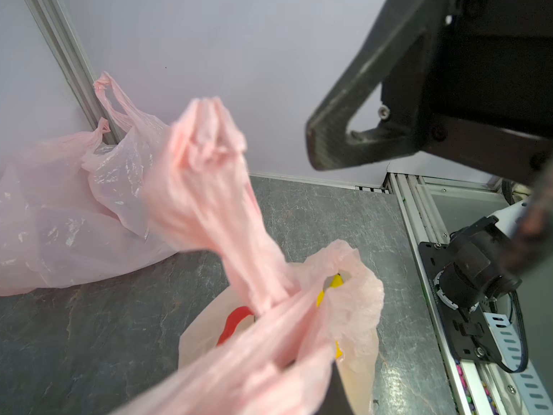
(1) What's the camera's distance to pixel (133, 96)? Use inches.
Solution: 23.2 inches
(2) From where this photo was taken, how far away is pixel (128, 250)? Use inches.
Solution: 15.3 inches
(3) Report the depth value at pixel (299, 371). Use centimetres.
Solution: 7.2 centimetres
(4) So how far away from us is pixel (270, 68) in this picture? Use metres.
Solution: 0.504 metres
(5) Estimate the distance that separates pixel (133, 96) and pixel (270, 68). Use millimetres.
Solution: 326 millimetres
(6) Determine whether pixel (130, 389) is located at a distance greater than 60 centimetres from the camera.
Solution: no
